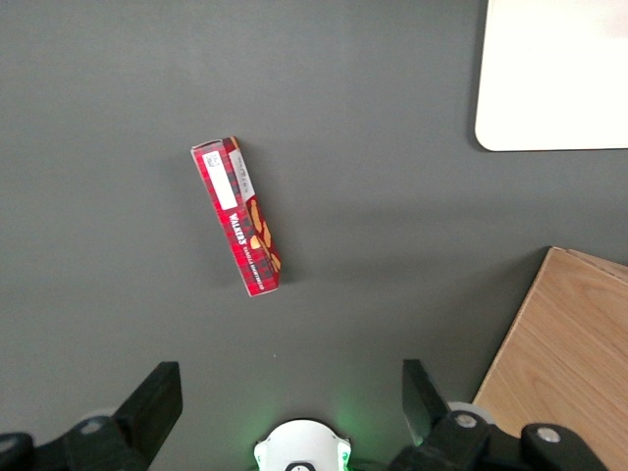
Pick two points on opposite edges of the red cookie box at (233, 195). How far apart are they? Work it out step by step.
Real span ~ 20.9 cm
Edges: (212, 141), (271, 291)
Span in pixels = sqrt((271 - 212)**2 + (291 - 141)**2) = 161 px
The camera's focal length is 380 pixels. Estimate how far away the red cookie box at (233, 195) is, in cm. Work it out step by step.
Distance = focal length * real span / span in pixels = 380 * 20.9 / 161 = 49.3 cm
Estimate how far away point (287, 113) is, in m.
0.551
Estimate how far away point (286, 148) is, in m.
0.567
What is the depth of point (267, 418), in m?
0.735
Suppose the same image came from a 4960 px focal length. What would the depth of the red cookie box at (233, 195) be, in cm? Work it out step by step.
Distance = focal length * real span / span in pixels = 4960 * 20.9 / 161 = 643.9 cm
